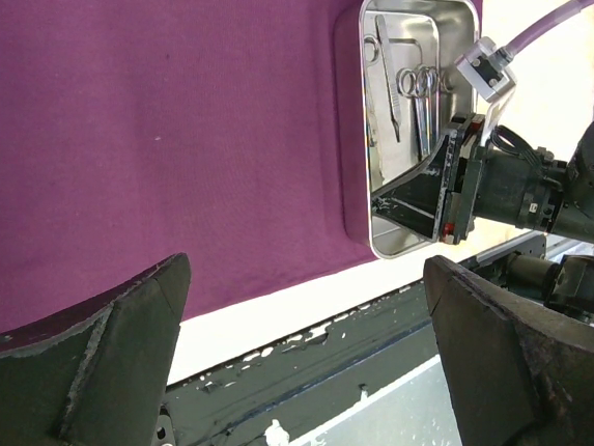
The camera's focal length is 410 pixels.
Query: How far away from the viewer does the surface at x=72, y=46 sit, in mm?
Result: Maybe 254mm.
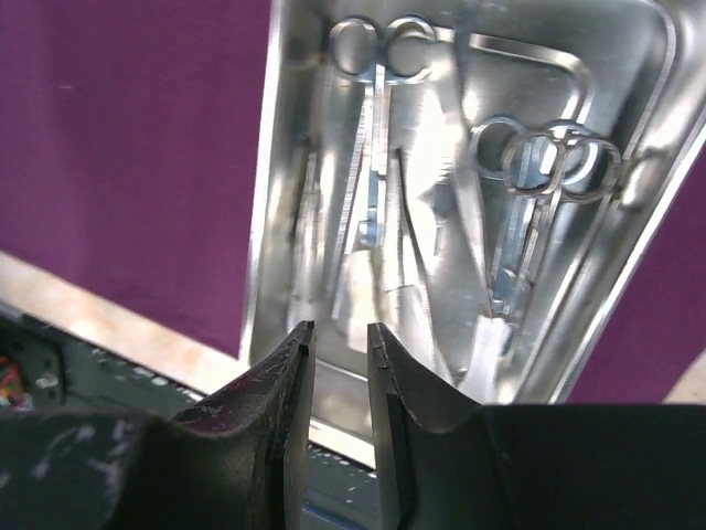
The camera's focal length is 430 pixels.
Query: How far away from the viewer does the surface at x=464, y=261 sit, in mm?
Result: Maybe 224mm.
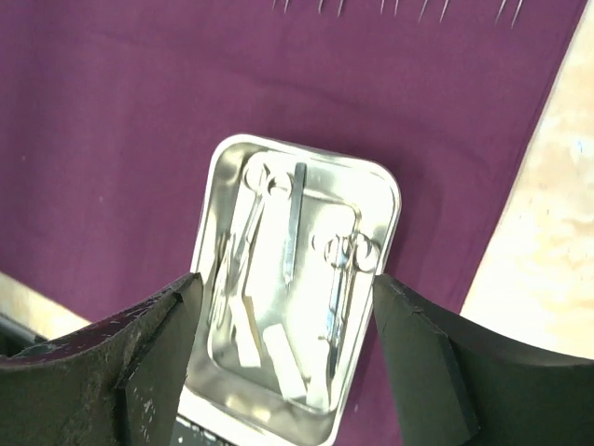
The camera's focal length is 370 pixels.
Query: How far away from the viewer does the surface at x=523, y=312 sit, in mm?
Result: Maybe 275mm.
